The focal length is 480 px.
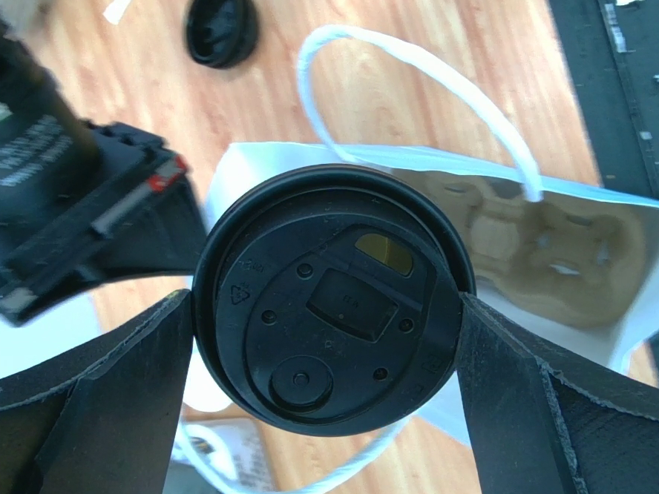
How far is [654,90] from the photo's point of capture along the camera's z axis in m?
0.380

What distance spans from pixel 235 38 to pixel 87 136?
34.3cm

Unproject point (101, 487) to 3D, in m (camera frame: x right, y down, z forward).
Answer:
(-0.041, 0.044, 0.087)

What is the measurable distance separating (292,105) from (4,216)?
0.380 m

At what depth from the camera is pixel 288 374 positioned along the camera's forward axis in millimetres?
142

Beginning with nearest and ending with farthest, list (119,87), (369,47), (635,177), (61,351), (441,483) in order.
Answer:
(635,177), (369,47), (441,483), (119,87), (61,351)

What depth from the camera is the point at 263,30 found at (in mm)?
533

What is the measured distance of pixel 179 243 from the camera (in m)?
0.260

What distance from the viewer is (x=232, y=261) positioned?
0.432 ft

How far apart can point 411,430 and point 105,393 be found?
494 millimetres

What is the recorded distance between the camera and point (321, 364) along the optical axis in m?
0.142

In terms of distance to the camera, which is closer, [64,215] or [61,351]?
[64,215]

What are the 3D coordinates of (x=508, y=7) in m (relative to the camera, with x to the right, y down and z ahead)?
(0.157, -0.211, 0.420)

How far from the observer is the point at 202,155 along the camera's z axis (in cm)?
60.0

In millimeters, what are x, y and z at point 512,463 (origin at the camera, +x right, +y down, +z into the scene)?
(39, 46, 103)

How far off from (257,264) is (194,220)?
5.61 inches

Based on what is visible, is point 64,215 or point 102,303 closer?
point 64,215

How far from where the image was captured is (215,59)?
20.29 inches

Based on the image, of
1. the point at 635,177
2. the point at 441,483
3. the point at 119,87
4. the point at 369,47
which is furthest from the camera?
the point at 119,87

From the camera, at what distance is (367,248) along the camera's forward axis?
133mm

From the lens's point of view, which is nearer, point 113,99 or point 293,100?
point 293,100

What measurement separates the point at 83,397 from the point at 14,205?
14.3cm

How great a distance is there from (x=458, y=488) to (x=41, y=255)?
486 millimetres
